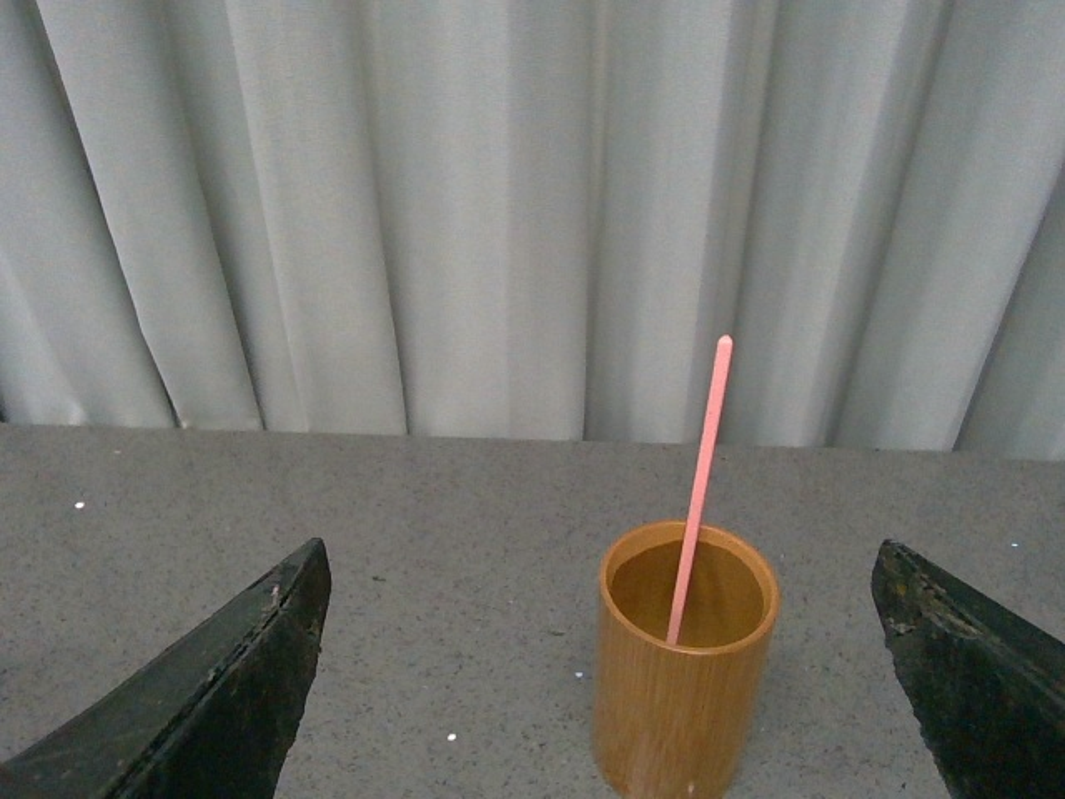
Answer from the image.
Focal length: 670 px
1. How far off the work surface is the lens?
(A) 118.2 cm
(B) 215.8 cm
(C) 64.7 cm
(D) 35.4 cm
D
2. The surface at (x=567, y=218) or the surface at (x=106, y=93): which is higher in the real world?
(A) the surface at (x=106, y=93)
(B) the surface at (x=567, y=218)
A
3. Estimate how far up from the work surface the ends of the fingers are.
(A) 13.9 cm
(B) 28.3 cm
B
